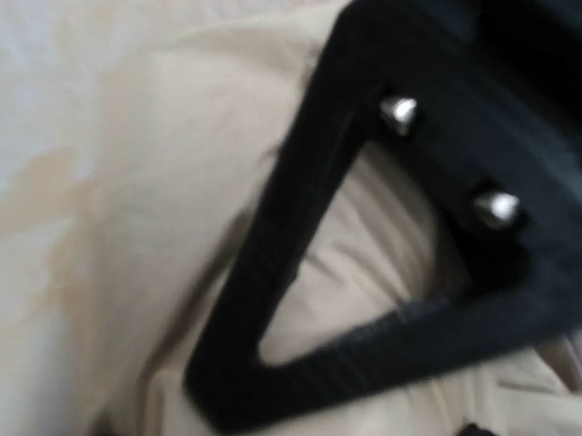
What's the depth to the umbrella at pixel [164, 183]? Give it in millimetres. about 119 millimetres
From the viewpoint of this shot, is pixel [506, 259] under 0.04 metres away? no
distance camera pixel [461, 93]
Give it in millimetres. about 67 millimetres
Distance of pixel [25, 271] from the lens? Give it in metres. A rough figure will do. about 0.10 metres
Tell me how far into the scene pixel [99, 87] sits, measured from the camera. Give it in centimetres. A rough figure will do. about 12 centimetres
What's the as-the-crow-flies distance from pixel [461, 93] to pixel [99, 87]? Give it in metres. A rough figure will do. about 0.09 metres
